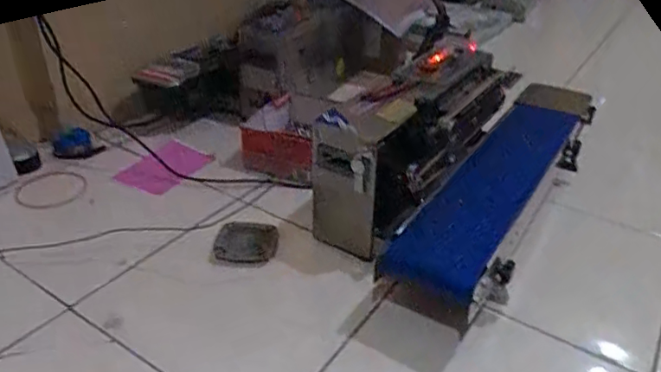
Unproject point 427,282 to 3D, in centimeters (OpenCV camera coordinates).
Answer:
(16.3, 16.1, 90.7)

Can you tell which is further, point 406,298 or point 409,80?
point 409,80

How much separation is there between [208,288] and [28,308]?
30.5cm

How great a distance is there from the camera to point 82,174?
1.24 metres

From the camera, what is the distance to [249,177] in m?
1.28

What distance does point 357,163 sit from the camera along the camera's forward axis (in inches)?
36.01

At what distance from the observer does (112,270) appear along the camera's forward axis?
97.2cm

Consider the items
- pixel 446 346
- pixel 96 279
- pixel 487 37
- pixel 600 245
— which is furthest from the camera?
pixel 487 37

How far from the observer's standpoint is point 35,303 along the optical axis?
94.9 centimetres

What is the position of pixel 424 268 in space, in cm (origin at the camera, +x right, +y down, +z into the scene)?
(15.6, 13.7, 90.0)

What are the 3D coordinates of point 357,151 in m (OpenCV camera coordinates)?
(0.044, -0.056, 0.882)

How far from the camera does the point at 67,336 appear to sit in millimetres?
834

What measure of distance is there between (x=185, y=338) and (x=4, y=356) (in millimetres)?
308

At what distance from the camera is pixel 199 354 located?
1037 millimetres

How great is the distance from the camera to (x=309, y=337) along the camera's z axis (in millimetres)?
1043

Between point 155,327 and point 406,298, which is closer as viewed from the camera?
point 406,298

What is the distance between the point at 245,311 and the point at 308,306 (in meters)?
0.12

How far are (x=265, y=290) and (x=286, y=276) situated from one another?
48 millimetres

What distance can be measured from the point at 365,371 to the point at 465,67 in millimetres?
698

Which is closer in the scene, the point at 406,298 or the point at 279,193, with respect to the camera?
the point at 406,298

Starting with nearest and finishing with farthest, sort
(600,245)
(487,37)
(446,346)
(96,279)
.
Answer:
(446,346), (96,279), (600,245), (487,37)

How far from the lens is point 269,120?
160.2 cm

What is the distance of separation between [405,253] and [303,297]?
253 mm
